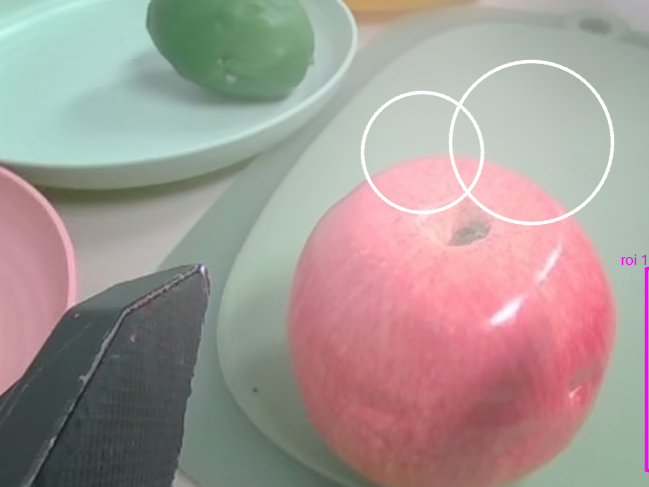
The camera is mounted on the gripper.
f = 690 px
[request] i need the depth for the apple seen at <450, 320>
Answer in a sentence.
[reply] From the viewpoint of this photo, the apple seen at <450, 320> is 13.2cm away.
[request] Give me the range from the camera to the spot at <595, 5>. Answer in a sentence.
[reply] The estimated depth of the spot at <595, 5> from the camera is 38.5cm.
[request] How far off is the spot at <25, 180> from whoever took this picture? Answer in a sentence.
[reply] The camera is separated from the spot at <25, 180> by 25.0cm.
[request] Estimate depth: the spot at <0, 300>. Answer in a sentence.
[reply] The image puts the spot at <0, 300> at a depth of 21.5cm.
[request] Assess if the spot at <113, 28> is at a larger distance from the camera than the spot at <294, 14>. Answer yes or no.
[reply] yes
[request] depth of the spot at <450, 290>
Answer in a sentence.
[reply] The spot at <450, 290> appears at a camera distance of 13.4cm.
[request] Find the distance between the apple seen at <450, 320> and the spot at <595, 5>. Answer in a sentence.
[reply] Going straight from the apple seen at <450, 320> to the spot at <595, 5> covers 32.6cm.
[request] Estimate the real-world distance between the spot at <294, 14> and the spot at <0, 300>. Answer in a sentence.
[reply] distance from the spot at <294, 14> to the spot at <0, 300> is roughly 16.3cm
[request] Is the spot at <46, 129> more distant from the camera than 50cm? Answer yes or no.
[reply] no
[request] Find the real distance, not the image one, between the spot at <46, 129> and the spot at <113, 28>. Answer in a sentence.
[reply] The estimated distance from the spot at <113, 28> to the spot at <46, 129> is 9.3cm.
